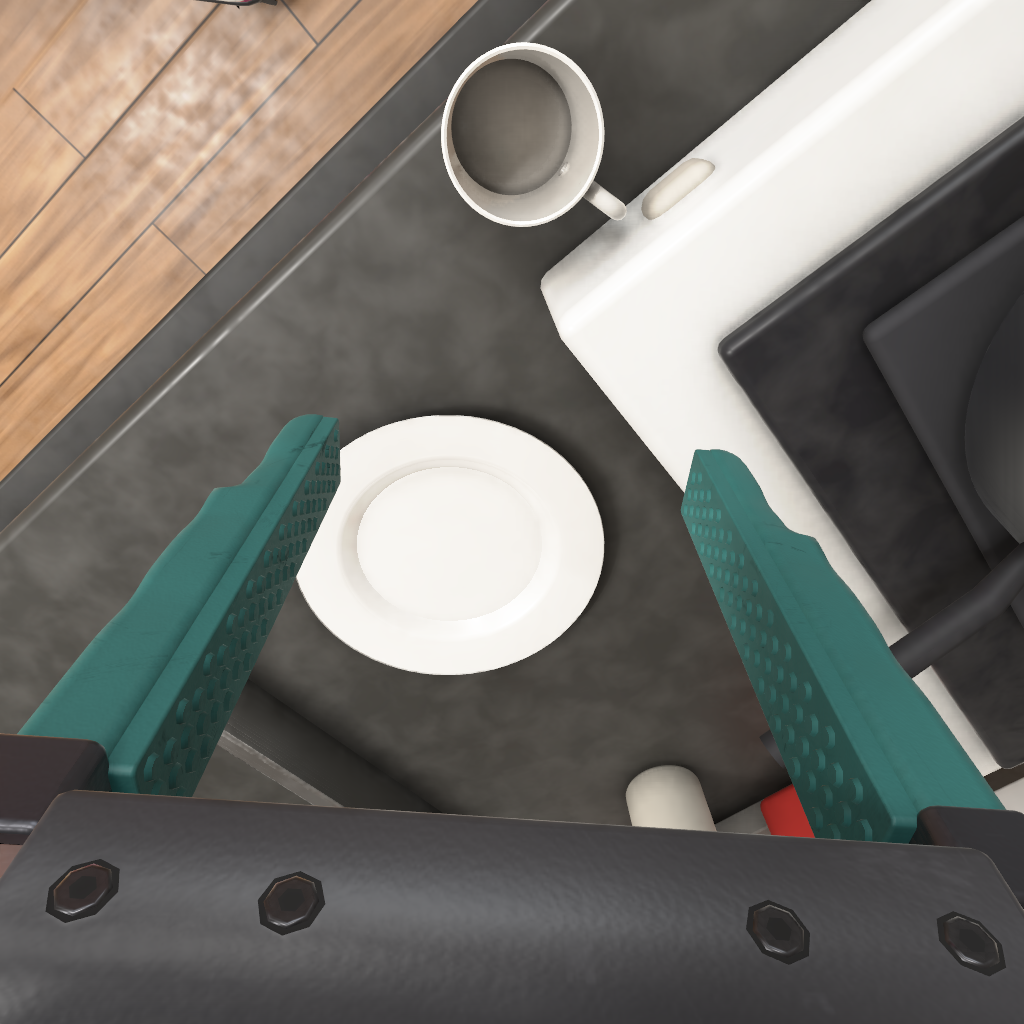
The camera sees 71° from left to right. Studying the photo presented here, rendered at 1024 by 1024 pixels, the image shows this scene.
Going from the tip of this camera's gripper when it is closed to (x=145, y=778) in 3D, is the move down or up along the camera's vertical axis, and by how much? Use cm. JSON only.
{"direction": "down", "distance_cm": 4.0}

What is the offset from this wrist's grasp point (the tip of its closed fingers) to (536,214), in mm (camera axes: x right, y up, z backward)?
(14, 171, -271)

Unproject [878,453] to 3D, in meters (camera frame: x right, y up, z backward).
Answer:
(0.241, 0.038, -0.472)

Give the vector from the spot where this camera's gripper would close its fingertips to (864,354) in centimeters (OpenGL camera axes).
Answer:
(21.3, 8.5, -26.7)

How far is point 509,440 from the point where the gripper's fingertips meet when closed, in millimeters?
427

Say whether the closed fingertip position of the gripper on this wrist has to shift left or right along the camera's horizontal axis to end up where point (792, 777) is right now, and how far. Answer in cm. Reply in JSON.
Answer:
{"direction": "right", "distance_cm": 3.9}

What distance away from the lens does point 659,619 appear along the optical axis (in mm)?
728

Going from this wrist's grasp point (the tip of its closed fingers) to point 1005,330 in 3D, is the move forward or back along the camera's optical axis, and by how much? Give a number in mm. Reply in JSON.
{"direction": "forward", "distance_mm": 223}

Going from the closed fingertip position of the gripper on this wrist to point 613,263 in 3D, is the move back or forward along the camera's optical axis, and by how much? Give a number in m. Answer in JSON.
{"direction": "forward", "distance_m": 0.275}

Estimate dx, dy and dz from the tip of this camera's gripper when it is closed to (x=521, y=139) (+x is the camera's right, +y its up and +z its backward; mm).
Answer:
(6, 244, -324)

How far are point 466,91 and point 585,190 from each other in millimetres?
129

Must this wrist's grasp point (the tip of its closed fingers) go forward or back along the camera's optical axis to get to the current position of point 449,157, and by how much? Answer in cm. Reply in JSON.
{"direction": "forward", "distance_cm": 24.3}

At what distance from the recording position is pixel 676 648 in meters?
0.750

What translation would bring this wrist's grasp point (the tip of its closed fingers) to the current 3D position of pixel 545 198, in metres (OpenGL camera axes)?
(0.021, 0.194, -0.301)

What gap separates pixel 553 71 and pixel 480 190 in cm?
8.3

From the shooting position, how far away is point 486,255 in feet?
1.756

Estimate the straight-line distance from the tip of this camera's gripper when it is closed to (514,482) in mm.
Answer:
456

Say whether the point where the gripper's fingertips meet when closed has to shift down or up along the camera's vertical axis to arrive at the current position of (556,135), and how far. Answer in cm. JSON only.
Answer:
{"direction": "up", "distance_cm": 24.7}

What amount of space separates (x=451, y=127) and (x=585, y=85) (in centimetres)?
12.6

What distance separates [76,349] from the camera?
1450mm
